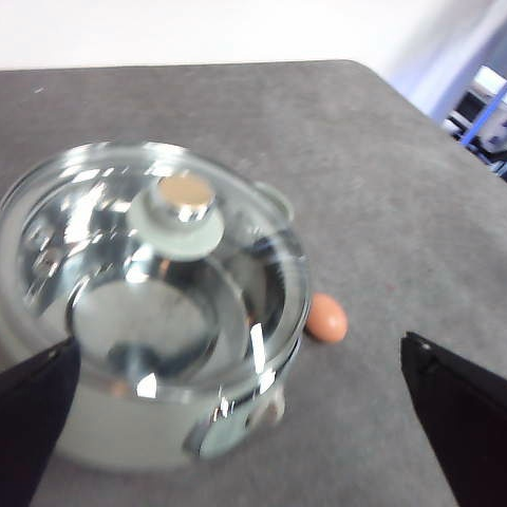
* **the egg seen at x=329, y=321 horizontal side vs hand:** Right
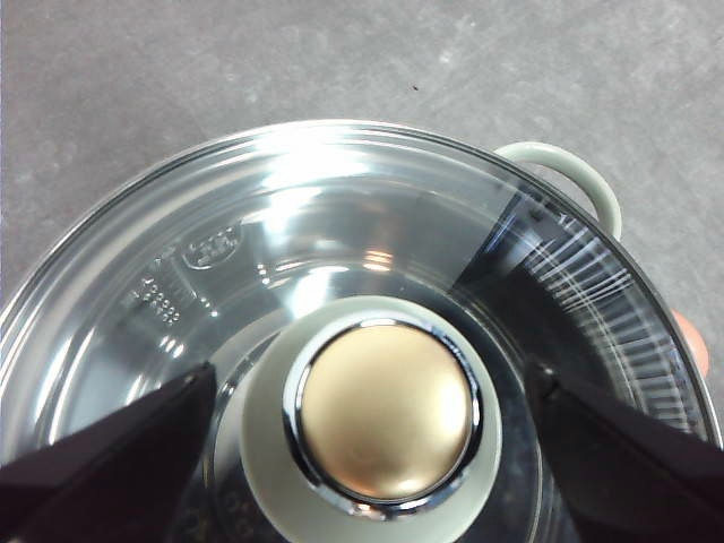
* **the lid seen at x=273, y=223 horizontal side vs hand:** Left
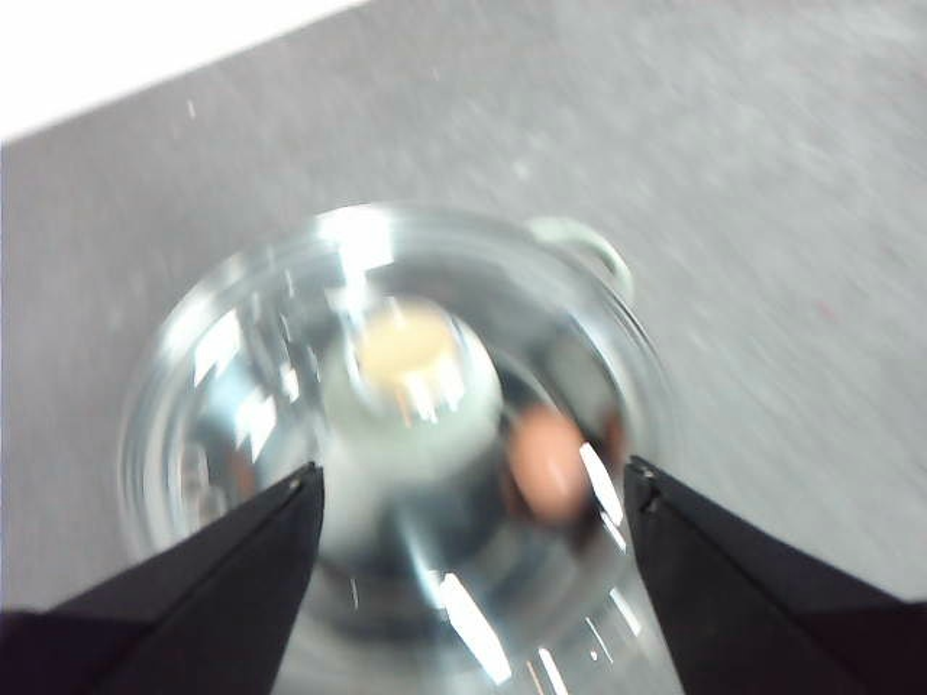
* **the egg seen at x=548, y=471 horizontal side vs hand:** Right
